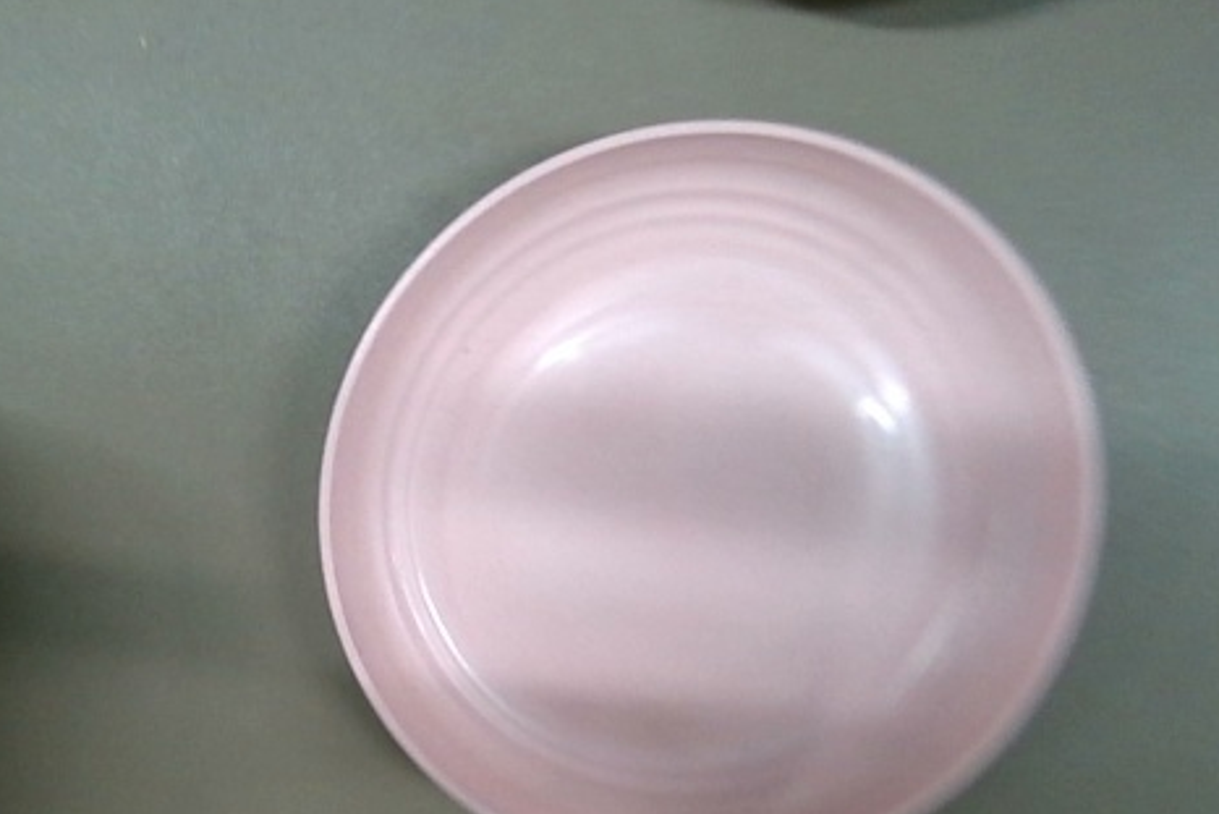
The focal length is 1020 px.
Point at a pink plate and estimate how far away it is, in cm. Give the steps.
Location: (712, 485)
Edge pixels: (323, 502), (1099, 502)
Size in the image = 1099 − 323 = 776 px
True size ≈ 20.4 cm
Depth = focal length × true size / size in the image = 1020 × 20.4 / 776 = 26.8 cm
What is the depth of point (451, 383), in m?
0.278
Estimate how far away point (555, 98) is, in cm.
26.4
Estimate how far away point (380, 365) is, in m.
0.267
